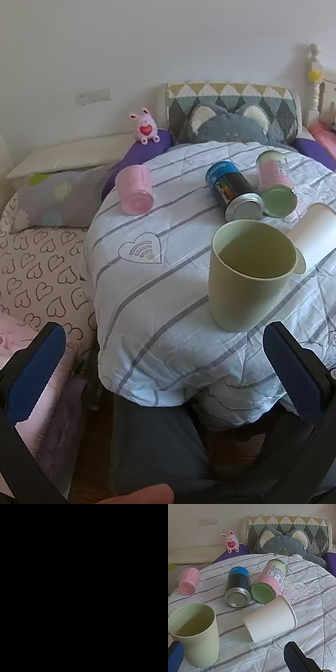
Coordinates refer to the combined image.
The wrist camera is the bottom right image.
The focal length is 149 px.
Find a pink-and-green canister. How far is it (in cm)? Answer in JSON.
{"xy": [268, 582], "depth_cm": 33.8}
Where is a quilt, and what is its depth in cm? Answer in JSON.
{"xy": [320, 632], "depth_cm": 27.1}
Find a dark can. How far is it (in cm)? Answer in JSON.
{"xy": [237, 589], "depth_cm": 34.9}
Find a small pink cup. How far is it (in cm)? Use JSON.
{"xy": [187, 580], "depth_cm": 43.3}
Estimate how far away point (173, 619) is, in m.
0.233
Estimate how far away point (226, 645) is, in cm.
29.7
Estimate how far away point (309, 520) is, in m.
0.945
